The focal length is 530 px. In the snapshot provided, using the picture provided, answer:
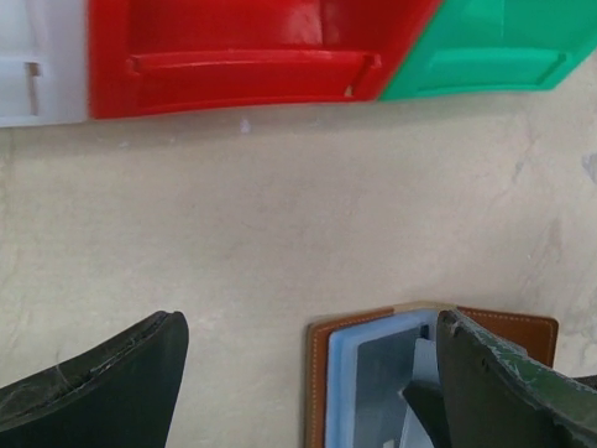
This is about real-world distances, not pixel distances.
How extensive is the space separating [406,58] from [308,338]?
0.495 feet

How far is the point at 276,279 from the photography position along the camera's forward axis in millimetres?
269

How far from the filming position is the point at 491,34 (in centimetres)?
29.6

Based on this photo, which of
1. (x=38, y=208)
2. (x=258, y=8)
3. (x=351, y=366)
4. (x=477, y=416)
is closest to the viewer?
(x=477, y=416)

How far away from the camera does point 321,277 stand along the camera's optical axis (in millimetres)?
281

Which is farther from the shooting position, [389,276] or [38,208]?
[389,276]

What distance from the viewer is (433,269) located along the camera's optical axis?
12.48 inches

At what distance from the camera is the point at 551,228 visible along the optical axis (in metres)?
0.361

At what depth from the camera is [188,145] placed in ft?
0.775

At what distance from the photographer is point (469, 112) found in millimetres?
306

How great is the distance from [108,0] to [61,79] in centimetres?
3.5

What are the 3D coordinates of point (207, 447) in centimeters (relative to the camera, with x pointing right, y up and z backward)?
(-4.6, -11.3, -26.9)

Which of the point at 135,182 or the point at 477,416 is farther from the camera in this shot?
the point at 135,182

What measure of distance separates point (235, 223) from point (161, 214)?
3.5 cm

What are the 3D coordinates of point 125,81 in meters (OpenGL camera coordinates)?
(-0.055, 0.046, -0.176)

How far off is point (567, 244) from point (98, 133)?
0.320 metres

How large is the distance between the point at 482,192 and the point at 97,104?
231 millimetres

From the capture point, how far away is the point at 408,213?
0.300 metres

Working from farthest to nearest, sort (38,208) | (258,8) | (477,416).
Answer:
(258,8), (38,208), (477,416)

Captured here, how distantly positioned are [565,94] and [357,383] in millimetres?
231

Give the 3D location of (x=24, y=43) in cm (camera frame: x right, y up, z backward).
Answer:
(-10.0, 6.6, -20.2)

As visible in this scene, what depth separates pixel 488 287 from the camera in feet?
1.126

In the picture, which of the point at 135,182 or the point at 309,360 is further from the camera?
the point at 309,360
